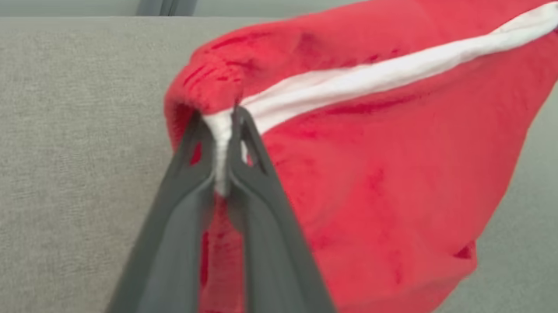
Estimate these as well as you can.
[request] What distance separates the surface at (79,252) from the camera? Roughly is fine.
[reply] 0.24 m
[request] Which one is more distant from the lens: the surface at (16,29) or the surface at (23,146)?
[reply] the surface at (16,29)
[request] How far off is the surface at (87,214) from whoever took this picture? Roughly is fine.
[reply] 0.25 m
